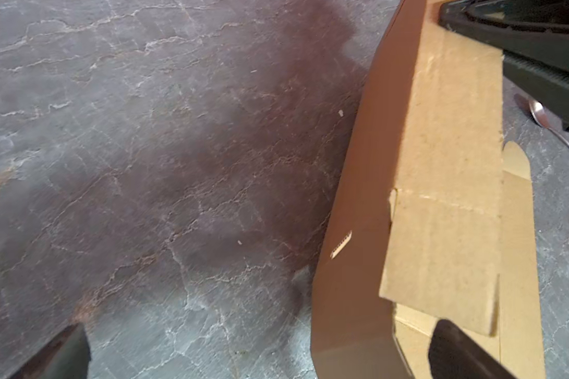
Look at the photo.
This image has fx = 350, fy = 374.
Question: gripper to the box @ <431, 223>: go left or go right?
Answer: right

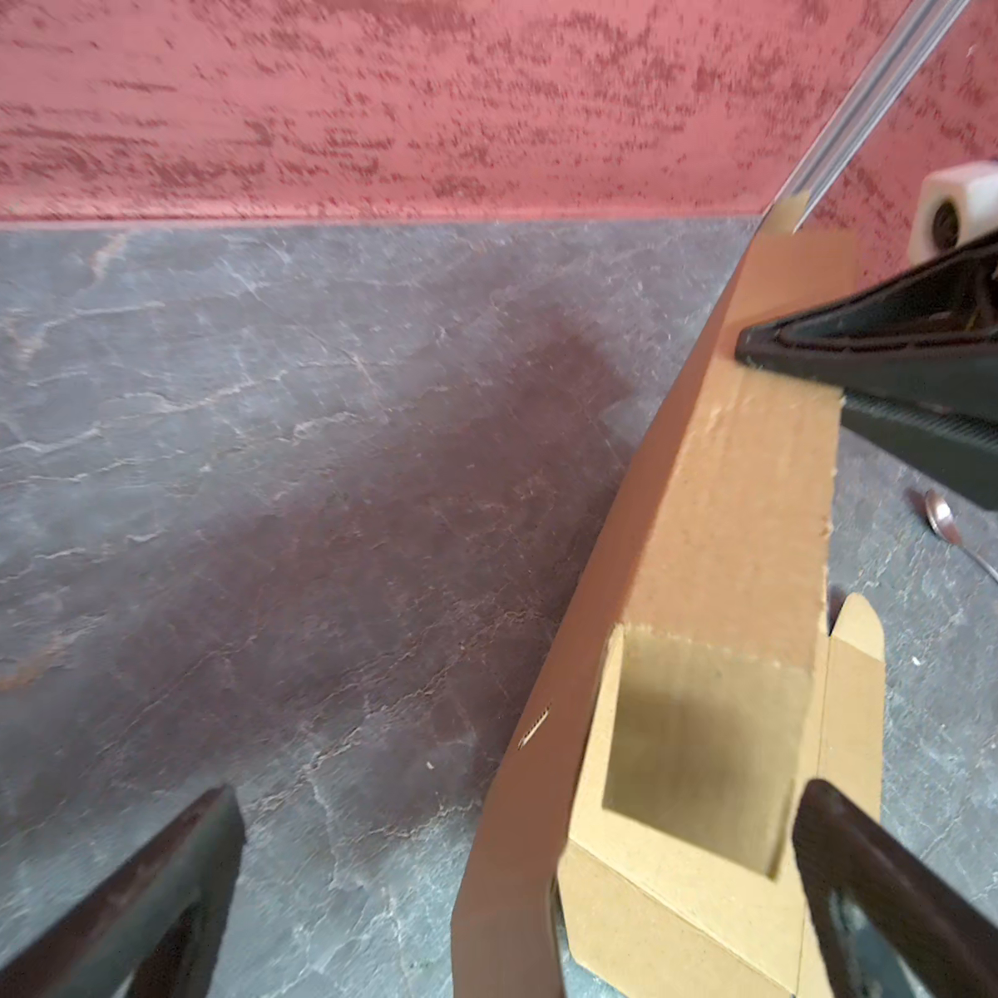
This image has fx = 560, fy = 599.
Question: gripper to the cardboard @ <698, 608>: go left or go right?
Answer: right

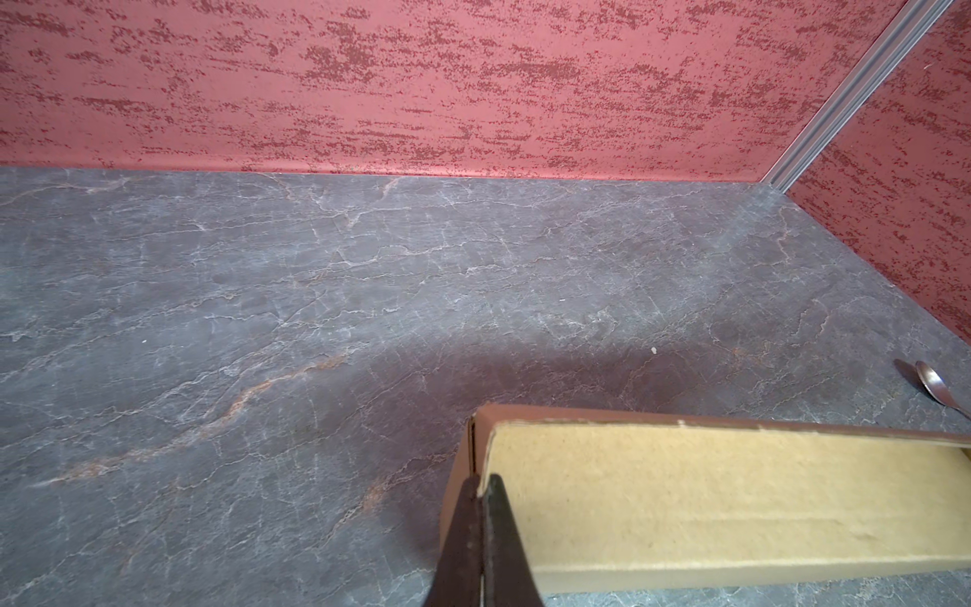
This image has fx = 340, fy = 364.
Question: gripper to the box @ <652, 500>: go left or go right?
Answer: right

